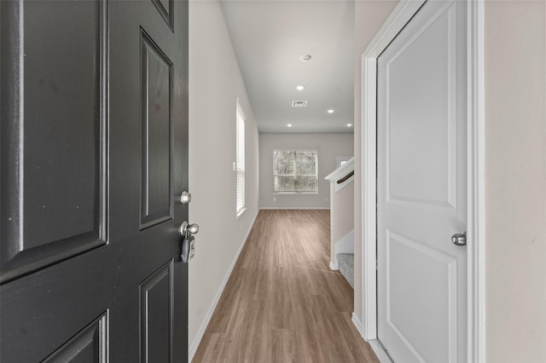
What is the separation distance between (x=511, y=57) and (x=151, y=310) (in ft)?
4.21

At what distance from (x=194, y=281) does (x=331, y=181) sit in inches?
74.4

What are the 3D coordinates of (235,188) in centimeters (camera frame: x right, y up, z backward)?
(-51, -10, -343)

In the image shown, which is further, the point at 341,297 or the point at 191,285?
the point at 341,297

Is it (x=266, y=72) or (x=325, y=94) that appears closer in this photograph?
(x=266, y=72)

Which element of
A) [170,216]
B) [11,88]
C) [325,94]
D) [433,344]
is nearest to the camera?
[11,88]

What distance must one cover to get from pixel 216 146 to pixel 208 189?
467 mm

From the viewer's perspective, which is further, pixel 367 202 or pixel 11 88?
pixel 367 202

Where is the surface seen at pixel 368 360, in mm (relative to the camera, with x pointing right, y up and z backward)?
(571, -1064, -1511)

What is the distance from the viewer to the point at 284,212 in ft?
27.6

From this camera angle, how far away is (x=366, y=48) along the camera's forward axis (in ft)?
5.48

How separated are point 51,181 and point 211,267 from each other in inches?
69.1

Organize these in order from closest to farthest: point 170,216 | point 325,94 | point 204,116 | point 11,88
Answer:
point 11,88 < point 170,216 < point 204,116 < point 325,94

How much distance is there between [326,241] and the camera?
4395 millimetres

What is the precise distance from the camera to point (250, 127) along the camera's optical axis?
18.4 feet

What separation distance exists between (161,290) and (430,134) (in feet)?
4.15

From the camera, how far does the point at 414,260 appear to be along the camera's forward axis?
1.29 metres

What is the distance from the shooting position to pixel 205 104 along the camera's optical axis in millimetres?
1866

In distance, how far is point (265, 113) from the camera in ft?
21.0

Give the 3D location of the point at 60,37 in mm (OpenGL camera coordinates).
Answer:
(-348, 237, -416)

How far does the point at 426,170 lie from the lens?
3.92 ft

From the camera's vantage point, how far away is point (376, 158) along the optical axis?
168 centimetres

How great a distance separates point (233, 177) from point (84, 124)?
9.16 feet
